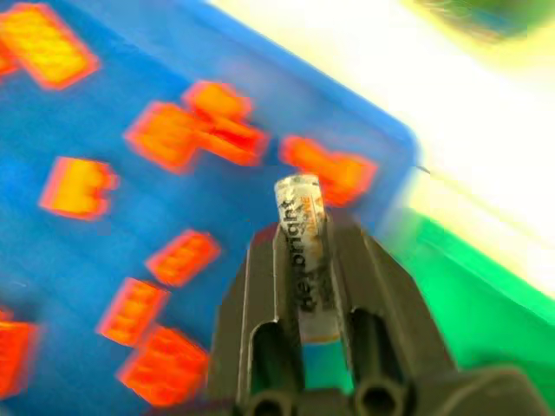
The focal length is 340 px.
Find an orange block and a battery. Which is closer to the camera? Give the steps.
Orange block: pixel (43, 43), depth ~ 21.0 cm
Battery: pixel (299, 201), depth ~ 9.5 cm
Compare the depths: 9.5 < 21.0
Closer to the camera: battery
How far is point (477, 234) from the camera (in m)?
0.247
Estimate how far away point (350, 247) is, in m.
0.077
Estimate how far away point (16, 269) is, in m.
0.173
